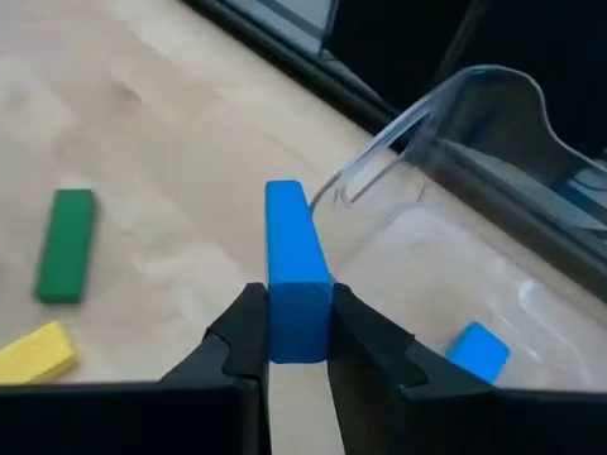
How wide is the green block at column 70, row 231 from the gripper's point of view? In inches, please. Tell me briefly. Looks like 1.1 inches.
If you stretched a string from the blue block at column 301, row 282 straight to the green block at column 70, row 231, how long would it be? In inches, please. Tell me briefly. Around 8.1 inches, point to point.
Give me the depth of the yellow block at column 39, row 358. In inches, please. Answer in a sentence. The depth is 8.4 inches.
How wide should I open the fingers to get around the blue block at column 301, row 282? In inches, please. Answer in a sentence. It measures about 0.5 inches.
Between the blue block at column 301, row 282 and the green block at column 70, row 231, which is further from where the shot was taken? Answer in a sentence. I think the green block.
